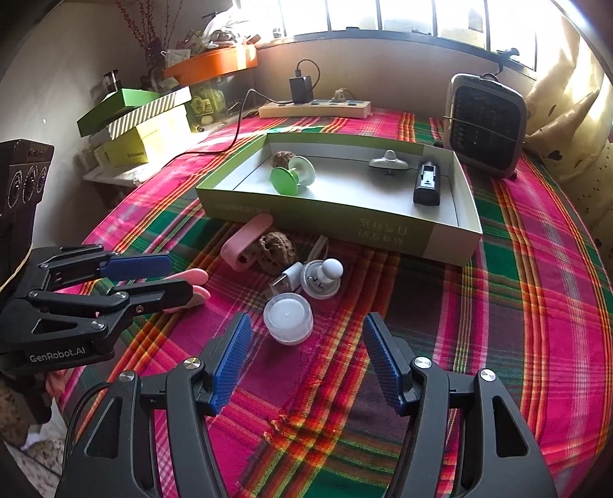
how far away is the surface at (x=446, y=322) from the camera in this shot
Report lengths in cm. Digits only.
12.7
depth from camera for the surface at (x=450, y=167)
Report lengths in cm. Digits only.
21.6
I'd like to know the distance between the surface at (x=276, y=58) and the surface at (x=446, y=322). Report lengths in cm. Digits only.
74.8
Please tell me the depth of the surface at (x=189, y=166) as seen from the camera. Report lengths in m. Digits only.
0.338
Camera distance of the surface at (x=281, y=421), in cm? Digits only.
10.2
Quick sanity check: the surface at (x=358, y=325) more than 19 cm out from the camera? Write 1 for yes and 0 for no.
0
